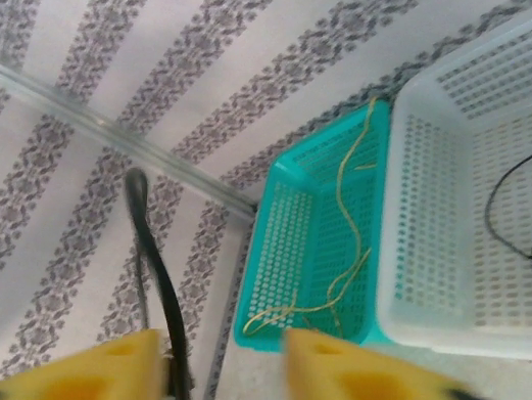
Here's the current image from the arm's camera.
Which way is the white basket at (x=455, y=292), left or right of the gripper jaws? Right
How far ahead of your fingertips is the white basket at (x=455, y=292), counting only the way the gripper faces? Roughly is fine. 285 mm
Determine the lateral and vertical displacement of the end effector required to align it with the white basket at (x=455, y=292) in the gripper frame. 264 mm to the right, then 217 mm down
